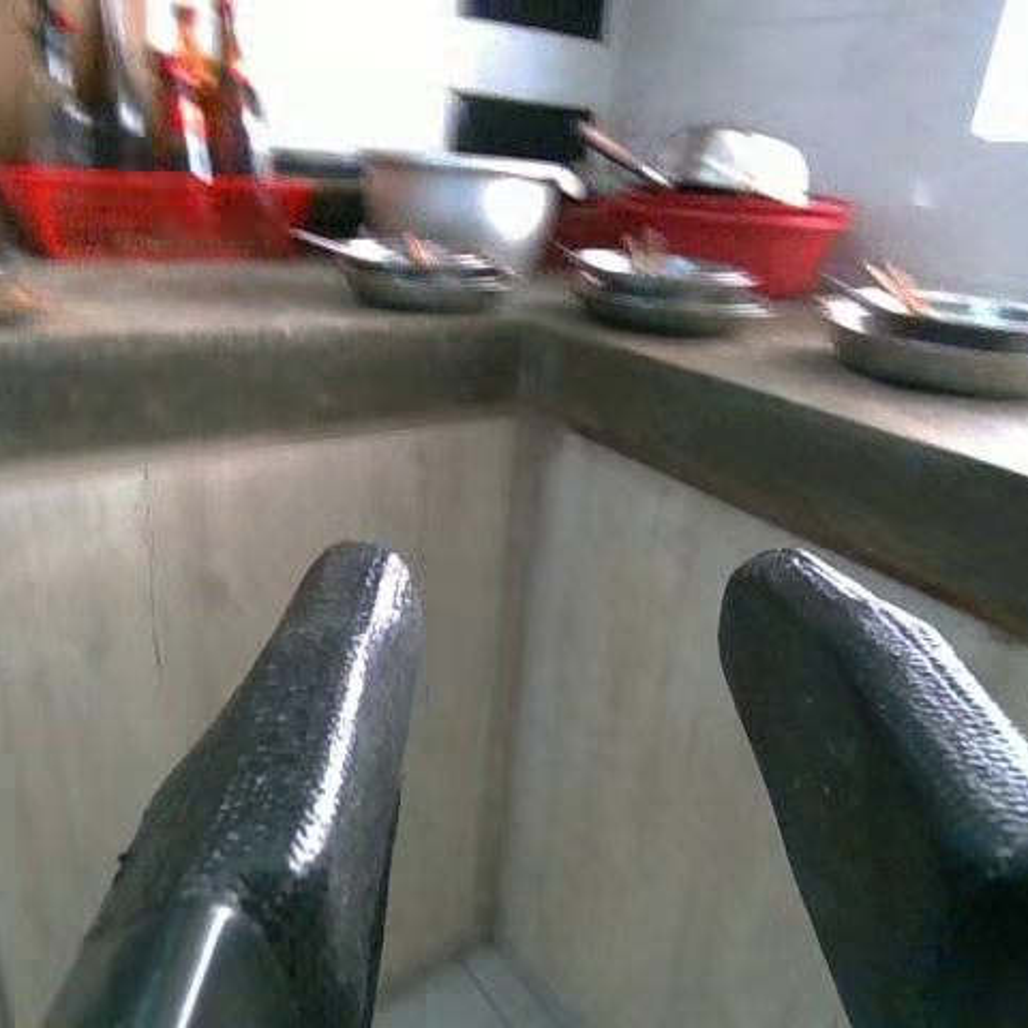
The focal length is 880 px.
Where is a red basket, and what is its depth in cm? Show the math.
Pixel: (78, 215)
Edge pixels: (11, 210), (296, 224)
Span in pixels = sqrt((296 - 11)**2 + (224 - 210)**2) = 285 px
Real span ~ 27.1 cm
Depth = focal length * real span / span in pixels = 880 * 27.1 / 285 = 83.7 cm
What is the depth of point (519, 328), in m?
0.747
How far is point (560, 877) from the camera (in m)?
0.923
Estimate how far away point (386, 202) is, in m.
0.924
